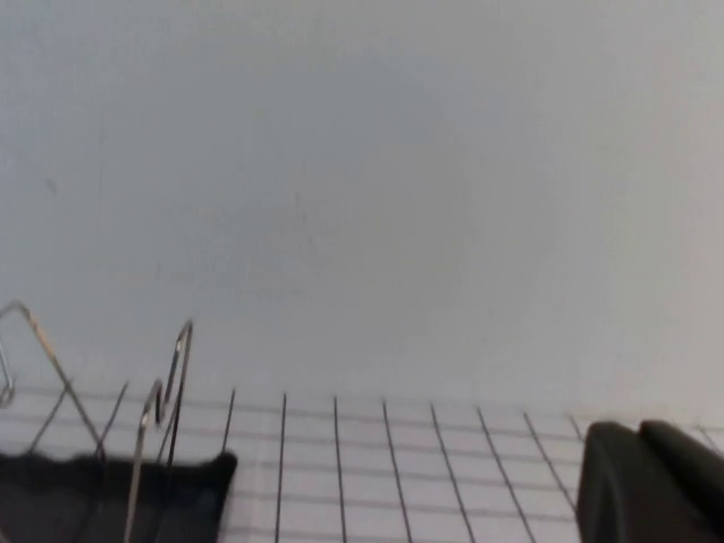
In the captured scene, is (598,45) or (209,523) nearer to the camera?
(209,523)

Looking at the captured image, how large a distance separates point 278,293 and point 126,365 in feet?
0.534

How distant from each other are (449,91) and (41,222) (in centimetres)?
36.2

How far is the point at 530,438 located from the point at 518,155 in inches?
10.61

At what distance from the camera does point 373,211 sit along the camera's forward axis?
0.606 metres

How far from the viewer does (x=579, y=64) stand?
572 millimetres

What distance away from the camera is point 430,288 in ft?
2.108

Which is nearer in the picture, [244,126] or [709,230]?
[244,126]

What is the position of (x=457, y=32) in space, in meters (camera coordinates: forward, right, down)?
(0.552, 0.076, -0.191)

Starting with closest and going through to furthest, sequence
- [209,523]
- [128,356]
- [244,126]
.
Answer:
[209,523] < [244,126] < [128,356]

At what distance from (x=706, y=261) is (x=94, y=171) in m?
0.564

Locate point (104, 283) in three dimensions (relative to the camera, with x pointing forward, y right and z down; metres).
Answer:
(0.612, -0.230, 0.011)

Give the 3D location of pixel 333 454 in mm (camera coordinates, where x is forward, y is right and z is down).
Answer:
(589, -25, 159)

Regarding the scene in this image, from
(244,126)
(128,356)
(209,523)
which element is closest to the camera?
(209,523)

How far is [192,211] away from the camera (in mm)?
592

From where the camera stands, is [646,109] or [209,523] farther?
[646,109]

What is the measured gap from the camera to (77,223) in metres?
0.588

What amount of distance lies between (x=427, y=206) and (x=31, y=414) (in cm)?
38.7

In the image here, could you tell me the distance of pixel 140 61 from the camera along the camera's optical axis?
53.9 cm

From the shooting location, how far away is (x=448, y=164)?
59.5 centimetres

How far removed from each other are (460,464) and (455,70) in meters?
0.337

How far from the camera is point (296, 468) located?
0.563 m

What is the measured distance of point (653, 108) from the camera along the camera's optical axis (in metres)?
0.593
